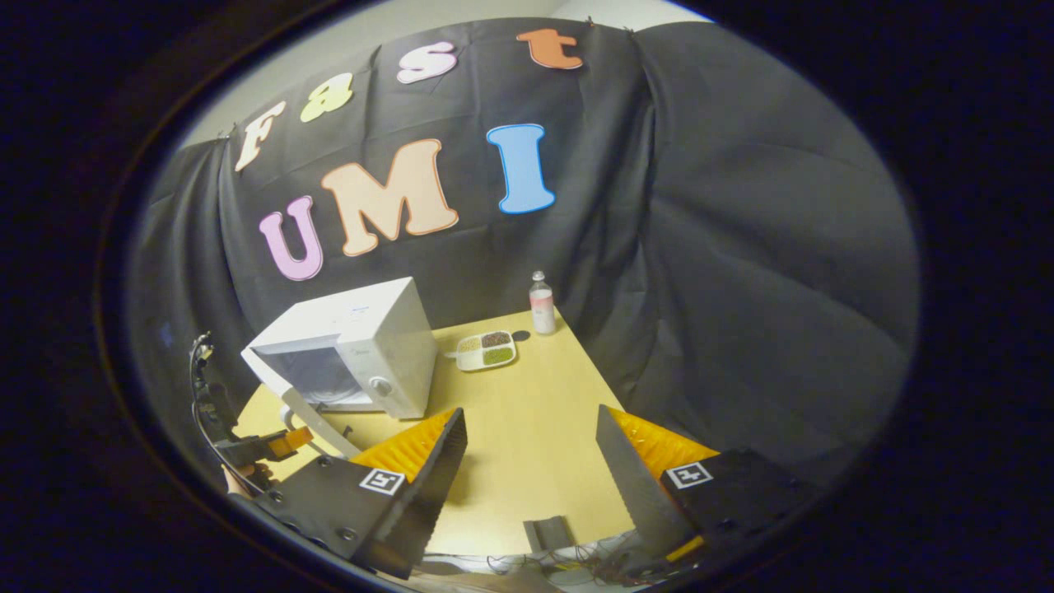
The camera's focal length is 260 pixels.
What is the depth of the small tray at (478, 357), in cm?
69.5
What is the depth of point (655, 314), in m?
0.87
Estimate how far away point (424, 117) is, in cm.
49.0
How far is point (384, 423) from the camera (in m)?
0.46
